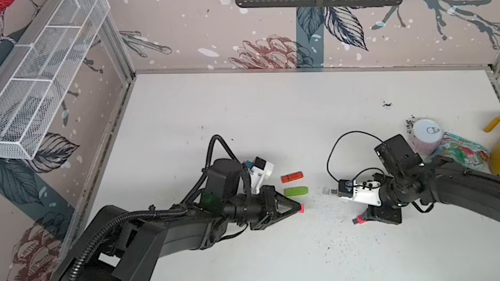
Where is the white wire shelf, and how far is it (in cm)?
(45, 59), 82.6 cm
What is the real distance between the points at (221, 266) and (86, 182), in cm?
45.6
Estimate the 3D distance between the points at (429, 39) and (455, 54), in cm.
10.5
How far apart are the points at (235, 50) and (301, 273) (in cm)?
69.0
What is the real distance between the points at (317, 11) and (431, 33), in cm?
35.9
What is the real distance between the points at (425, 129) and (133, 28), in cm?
88.3
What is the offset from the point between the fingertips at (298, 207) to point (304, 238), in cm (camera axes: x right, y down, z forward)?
1.4, 8.0, 3.3
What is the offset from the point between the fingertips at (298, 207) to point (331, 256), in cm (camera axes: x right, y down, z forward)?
7.4, 11.1, 0.6
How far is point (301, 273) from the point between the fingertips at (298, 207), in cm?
14.2
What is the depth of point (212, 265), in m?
0.858
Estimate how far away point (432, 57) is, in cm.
125.3
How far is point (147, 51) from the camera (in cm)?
122.4
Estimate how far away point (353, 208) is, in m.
0.937
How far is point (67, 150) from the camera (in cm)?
97.0
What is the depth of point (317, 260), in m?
0.863
